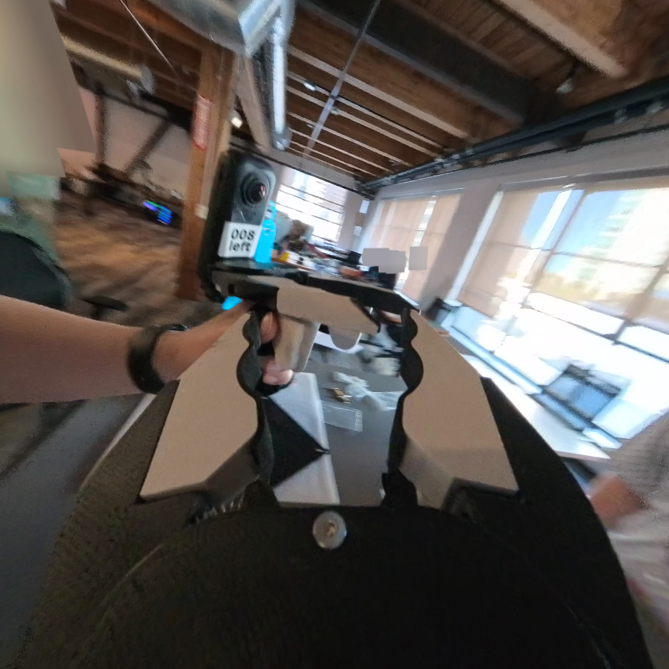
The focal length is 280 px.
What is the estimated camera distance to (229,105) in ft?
9.507

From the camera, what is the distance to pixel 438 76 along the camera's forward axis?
285.0cm

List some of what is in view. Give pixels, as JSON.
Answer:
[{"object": "black band", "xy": [145, 358]}]

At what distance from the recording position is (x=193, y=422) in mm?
75

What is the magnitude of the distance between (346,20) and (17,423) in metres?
3.887

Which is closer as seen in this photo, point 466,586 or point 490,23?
point 466,586

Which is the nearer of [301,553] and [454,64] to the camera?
[301,553]

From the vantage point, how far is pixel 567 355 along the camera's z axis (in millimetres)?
3358

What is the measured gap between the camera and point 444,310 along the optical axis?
3326 mm

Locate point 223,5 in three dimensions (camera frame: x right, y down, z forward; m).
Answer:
(-0.780, -2.307, 1.965)

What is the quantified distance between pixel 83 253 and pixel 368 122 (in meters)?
4.904

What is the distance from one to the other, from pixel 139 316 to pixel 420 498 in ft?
11.040

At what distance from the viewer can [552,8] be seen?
193.5cm

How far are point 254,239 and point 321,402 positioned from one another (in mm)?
374

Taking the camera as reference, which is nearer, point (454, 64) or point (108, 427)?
point (108, 427)

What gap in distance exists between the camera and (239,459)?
6.7 cm

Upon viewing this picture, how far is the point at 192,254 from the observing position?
332.7 cm

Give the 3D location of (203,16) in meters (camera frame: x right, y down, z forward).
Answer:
(-0.944, -2.291, 2.020)
